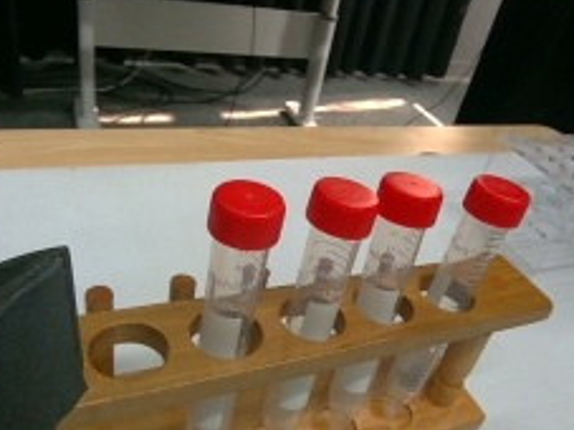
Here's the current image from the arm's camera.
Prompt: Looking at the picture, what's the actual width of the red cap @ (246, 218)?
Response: ~0.8 in

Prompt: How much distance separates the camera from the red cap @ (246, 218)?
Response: ~5.7 in

